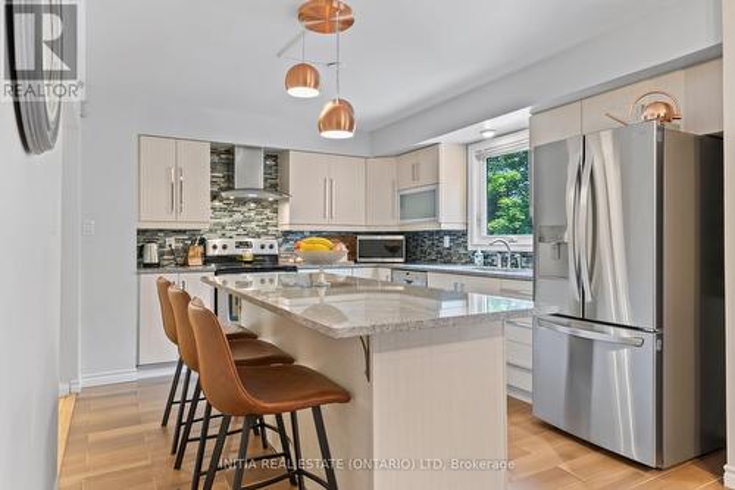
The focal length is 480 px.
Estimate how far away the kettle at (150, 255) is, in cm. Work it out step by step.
Edges: (151, 241), (151, 267)
Real span ~ 22.5 cm
Span in the image = 267 - 241 = 26 px
Depth = focal length * real span / span in the image = 480 * 22.5 / 26 = 415.4 cm
